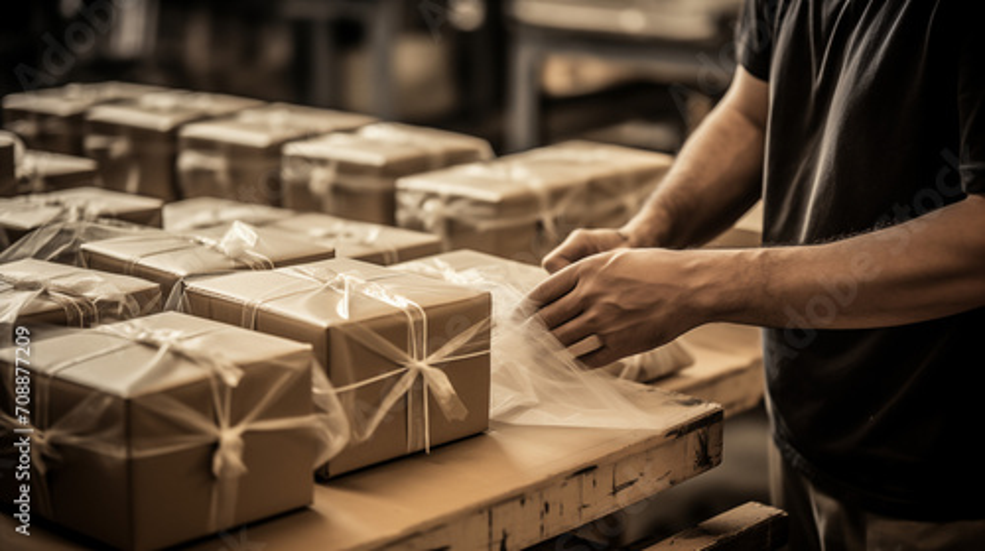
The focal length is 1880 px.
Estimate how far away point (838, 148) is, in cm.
163.0
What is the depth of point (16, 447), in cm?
138.7
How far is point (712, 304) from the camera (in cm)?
153.6
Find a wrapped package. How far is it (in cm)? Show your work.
Position in the image: (373, 349)
Edge pixels: (192, 282), (487, 404)
Apparent size = sqrt((487 - 192)^2 + (404 - 282)^2) = 319 px
Actual size: about 25.0 cm
Distance = focal length * actual size / apparent size = 1880 * 25.0 / 319 = 147.3 cm
